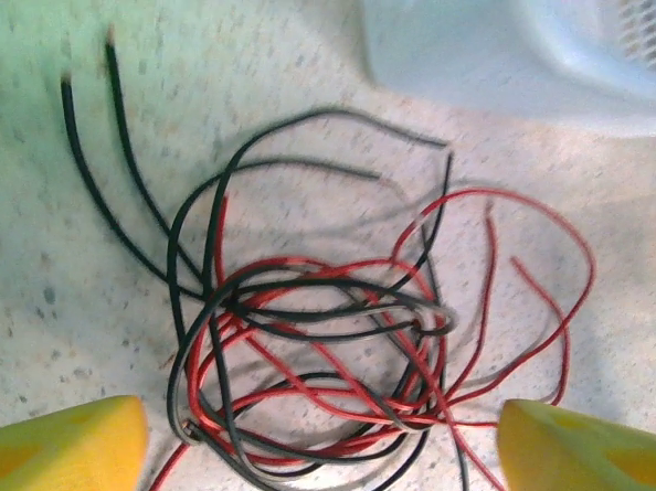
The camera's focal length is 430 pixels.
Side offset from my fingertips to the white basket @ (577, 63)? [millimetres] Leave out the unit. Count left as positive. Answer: -79
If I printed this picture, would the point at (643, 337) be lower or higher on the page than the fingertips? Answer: higher
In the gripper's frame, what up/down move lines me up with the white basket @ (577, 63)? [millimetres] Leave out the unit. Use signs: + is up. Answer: 68
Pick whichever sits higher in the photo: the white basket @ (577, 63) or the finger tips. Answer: the white basket @ (577, 63)
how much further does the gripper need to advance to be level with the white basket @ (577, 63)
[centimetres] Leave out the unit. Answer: 8.0
